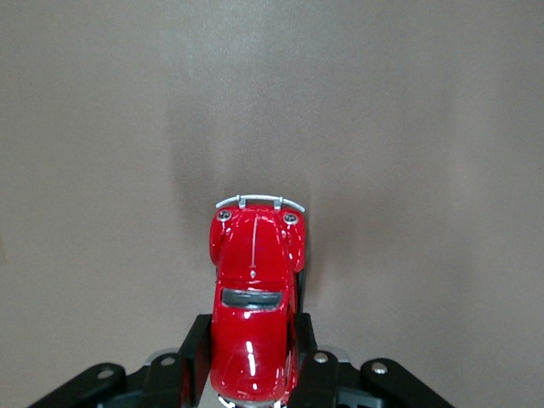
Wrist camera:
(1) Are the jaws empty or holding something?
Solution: The jaws are holding something.
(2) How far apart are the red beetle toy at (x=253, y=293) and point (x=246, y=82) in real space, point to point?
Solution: 9.6 centimetres
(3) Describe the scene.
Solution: A glossy red toy car with silver bumpers and headlights sits between two black gripper fingers at the bottom of the view. Behind it is a plain, smooth grey-beige surface with soft shadows and faint reflections. Nothing else is in view.
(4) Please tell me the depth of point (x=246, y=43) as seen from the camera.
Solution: About 15.1 centimetres from the camera.
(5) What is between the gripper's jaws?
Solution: A shiny red toy car is between the black gripper jaws.
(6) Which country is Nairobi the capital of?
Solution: Nairobi is the capital of Kenya.
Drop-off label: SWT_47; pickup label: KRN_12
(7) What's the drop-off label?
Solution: SWT_47
